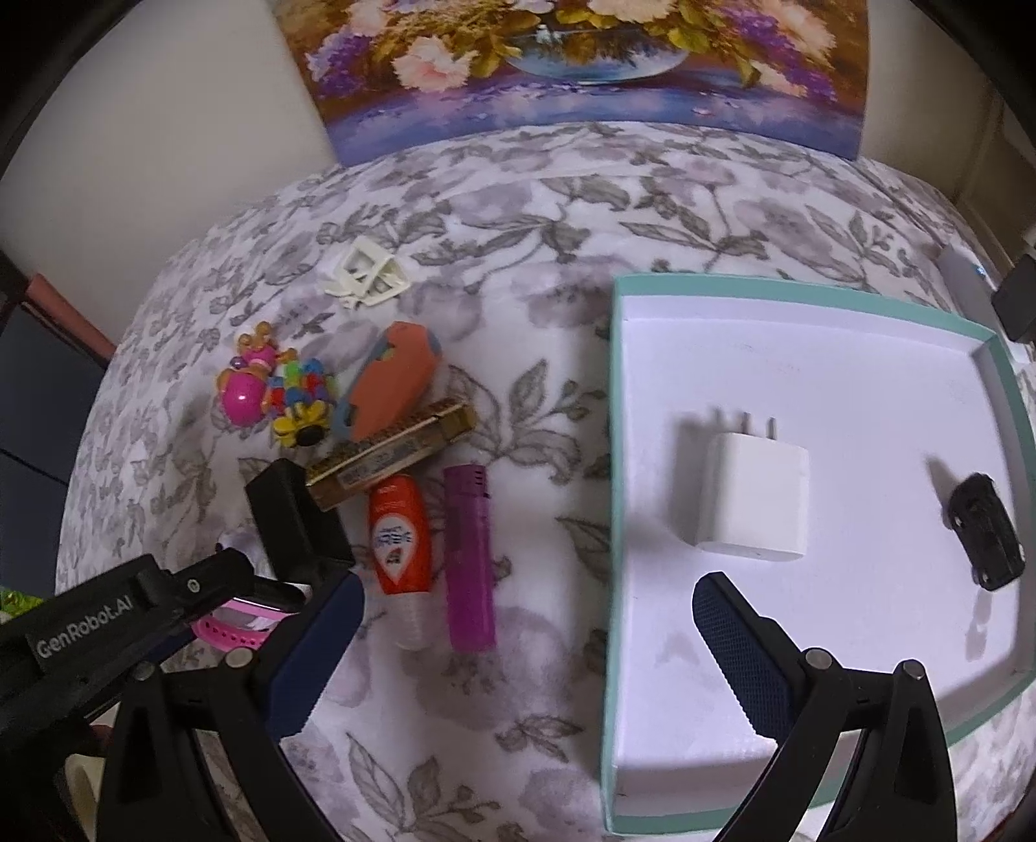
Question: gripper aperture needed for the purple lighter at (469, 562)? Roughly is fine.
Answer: I'd estimate 2 centimetres.

